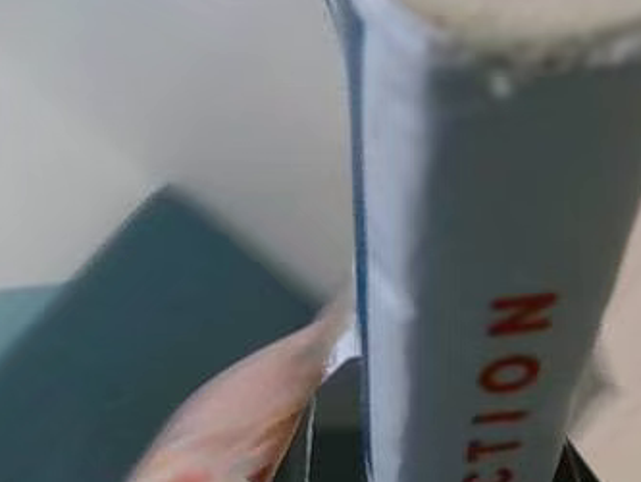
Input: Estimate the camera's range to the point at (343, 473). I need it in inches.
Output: 2.8 inches
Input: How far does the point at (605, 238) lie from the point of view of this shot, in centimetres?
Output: 4.8 centimetres
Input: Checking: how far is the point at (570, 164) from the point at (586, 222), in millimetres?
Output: 4 millimetres
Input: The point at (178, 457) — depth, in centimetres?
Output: 104.0 centimetres
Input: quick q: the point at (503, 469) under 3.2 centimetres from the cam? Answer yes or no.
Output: No
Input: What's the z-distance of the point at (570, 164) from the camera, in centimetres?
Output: 4.4 centimetres
